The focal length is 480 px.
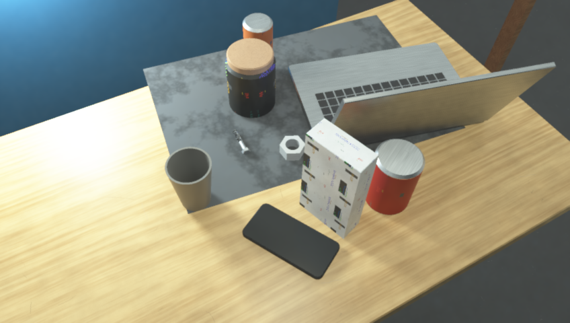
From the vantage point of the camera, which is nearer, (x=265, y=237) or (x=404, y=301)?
(x=404, y=301)

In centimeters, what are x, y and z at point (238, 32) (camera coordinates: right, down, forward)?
(-12.5, -34.9, 130.8)

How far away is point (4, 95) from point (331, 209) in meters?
0.831

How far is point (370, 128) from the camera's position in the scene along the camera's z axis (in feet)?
2.545

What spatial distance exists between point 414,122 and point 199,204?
375mm

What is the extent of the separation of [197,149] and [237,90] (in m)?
0.157

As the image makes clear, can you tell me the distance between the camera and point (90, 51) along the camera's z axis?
1123 millimetres

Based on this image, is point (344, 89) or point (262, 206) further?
point (344, 89)

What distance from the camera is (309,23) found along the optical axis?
55.77 inches

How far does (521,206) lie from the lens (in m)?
0.792

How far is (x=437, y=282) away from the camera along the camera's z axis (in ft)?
2.330

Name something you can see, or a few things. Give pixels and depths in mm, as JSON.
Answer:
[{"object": "cup", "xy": [190, 171], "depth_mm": 766}, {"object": "nut", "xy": [290, 153], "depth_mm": 820}, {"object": "jar", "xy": [251, 77], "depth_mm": 806}, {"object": "bolt", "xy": [241, 143], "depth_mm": 842}]

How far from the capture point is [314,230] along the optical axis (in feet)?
2.451

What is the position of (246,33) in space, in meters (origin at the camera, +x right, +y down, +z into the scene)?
(-0.068, -0.224, 0.849)

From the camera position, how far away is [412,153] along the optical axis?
71.3cm

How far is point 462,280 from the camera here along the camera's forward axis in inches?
65.70

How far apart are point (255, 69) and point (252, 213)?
0.235 metres

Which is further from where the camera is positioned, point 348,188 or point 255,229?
point 255,229
